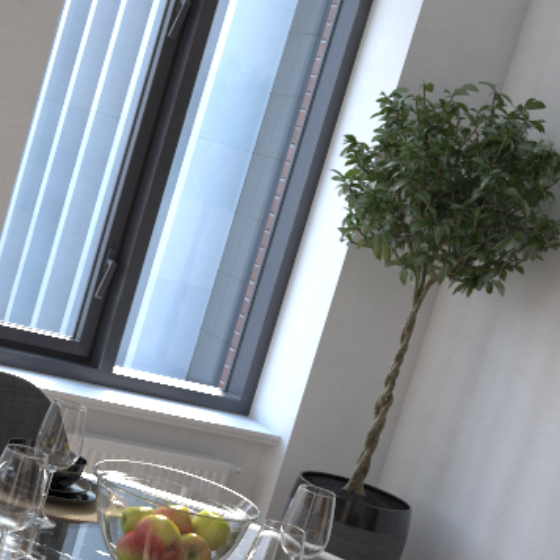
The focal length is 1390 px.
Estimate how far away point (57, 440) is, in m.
2.441
